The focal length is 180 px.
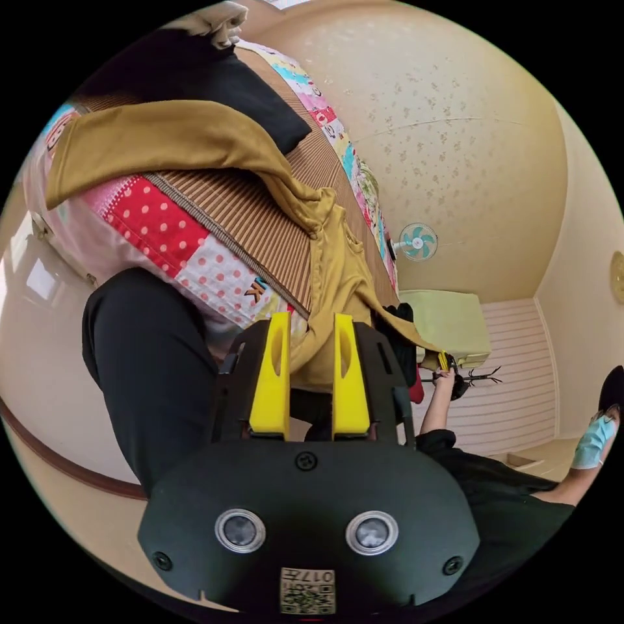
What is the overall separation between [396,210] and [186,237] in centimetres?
205.9

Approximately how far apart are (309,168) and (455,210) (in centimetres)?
190.5

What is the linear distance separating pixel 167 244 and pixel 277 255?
7.30 inches

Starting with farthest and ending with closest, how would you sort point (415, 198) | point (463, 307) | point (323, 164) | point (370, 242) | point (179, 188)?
point (463, 307) → point (415, 198) → point (370, 242) → point (323, 164) → point (179, 188)

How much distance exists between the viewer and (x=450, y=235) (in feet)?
5.425

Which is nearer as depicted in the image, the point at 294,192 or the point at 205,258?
the point at 205,258

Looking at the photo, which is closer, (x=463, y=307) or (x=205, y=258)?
(x=205, y=258)

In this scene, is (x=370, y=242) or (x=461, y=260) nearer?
(x=370, y=242)

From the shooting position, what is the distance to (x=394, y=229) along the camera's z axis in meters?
1.822

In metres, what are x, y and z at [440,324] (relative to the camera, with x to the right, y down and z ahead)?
(1.743, 0.072, 2.184)

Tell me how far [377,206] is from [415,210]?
0.445 m

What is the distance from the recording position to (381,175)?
1.347 m

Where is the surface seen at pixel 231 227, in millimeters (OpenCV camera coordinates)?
(-121, -135, 231)

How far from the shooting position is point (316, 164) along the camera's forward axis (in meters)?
0.510

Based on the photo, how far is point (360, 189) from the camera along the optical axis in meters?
1.140

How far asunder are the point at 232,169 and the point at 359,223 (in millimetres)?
802

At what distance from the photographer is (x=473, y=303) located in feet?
6.872

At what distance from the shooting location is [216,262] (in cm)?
22.7

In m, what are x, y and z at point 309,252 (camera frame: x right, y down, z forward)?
(-0.013, -0.155, 0.407)

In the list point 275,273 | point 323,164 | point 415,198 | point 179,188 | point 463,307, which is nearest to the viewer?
point 179,188

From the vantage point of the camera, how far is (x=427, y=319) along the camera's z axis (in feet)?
7.473

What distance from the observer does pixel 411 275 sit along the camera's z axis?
2.304m

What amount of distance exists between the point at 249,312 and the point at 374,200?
4.936 feet
